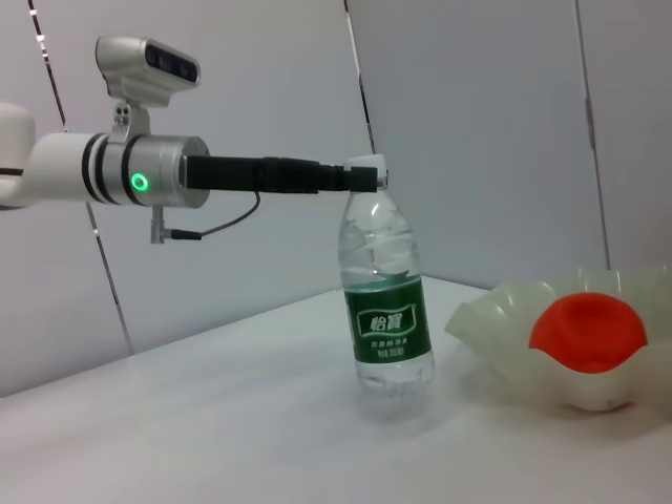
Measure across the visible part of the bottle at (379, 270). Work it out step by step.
True size: about 18.2 cm
Endpoints: (362, 156), (399, 397)
Size in pixels = sqrt((399 - 362)^2 + (397 - 156)^2) = 244 px
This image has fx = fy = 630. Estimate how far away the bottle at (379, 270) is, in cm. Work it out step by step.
Distance = focal length * true size / size in pixels = 630 * 18.2 / 244 = 47.0 cm
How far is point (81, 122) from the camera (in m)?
0.79
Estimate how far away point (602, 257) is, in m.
0.62
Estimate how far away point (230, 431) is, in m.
0.55
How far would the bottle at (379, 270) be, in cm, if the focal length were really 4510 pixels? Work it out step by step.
Distance = focal length * true size / size in pixels = 4510 * 18.2 / 244 = 336.4 cm
